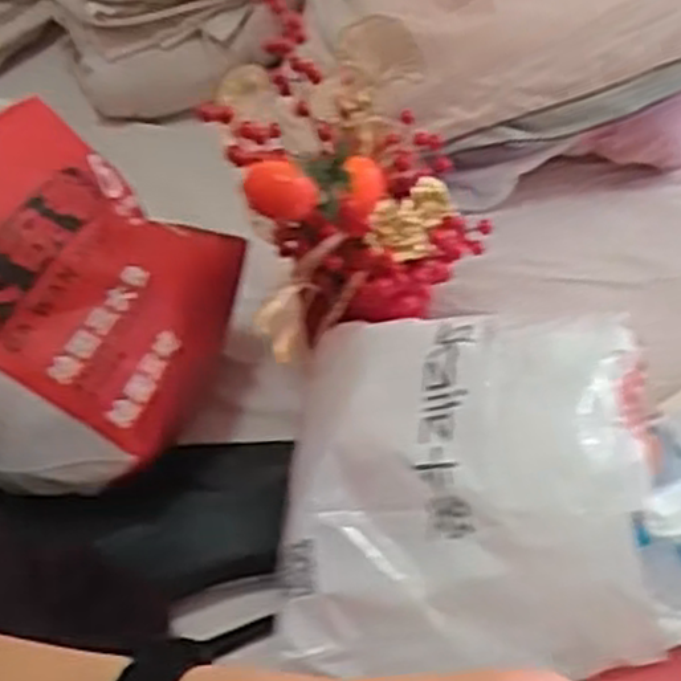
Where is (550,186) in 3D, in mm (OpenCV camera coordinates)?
(235, -173, 1158)

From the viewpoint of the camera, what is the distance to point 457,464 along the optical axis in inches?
28.59

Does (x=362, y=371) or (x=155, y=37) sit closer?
(x=362, y=371)

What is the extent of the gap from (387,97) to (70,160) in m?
0.29

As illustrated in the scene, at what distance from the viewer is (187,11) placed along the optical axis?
1272 millimetres

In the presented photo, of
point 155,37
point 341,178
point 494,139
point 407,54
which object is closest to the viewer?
point 341,178

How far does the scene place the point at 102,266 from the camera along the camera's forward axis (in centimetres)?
83.1

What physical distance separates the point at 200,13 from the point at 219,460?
59.3 centimetres

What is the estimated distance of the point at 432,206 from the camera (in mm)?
917

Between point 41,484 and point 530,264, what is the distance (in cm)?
51.6

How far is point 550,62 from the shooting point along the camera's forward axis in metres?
1.07

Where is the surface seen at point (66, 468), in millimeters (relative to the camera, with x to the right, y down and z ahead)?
(-214, 100, 842)

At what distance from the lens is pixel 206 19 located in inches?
50.03

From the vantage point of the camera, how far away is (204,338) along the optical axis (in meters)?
0.95

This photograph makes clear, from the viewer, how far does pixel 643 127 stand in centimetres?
110.9

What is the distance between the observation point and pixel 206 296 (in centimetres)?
92.2

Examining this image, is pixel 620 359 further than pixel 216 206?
No

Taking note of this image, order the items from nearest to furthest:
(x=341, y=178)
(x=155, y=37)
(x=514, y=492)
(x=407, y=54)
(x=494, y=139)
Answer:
(x=514, y=492) < (x=341, y=178) < (x=407, y=54) < (x=494, y=139) < (x=155, y=37)

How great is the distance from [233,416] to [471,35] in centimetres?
46.6

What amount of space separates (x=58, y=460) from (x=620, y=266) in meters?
0.58

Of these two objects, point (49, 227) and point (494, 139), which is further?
point (494, 139)

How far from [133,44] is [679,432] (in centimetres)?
81.1

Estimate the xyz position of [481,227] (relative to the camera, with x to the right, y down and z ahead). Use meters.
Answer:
(0.121, -0.097, 0.891)
